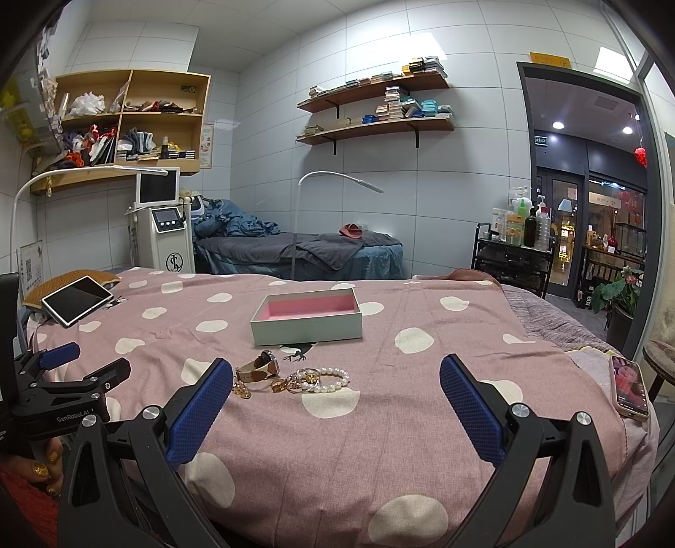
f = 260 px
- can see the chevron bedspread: nope
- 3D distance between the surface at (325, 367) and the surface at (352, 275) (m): 0.87
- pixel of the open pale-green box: (307, 323)
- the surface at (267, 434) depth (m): 0.23
